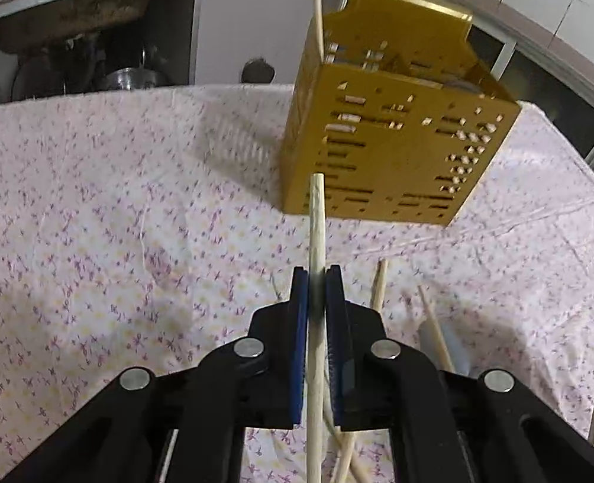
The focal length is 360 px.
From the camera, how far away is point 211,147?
306mm

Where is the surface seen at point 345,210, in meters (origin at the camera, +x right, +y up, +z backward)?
(0.038, 0.024, -0.285)

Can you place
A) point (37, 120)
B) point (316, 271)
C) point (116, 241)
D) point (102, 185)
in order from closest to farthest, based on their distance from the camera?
point (316, 271) < point (116, 241) < point (102, 185) < point (37, 120)

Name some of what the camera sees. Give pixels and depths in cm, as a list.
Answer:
- grey utensil (435, 341): 23.9 cm
- floral tablecloth (21, 226): 21.8 cm
- pale wooden chopstick (315, 220): 14.4 cm
- yellow slotted utensil holder (393, 143): 23.3 cm

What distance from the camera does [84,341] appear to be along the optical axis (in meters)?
0.191

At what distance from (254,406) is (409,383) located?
0.107 feet

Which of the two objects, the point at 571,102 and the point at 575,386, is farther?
the point at 571,102

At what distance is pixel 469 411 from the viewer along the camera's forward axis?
67mm

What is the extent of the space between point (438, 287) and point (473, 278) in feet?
0.128

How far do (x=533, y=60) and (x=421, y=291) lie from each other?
1202 mm

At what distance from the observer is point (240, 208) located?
0.277 m

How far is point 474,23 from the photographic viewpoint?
1.044m

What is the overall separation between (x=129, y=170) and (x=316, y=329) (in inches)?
8.73

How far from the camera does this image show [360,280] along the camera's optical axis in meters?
0.259

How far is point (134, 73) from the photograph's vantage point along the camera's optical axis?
0.985 meters

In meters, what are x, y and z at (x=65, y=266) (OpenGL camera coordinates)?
(-0.157, -0.022, -0.213)

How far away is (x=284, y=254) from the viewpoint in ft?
0.856

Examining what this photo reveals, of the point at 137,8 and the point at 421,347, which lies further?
the point at 137,8
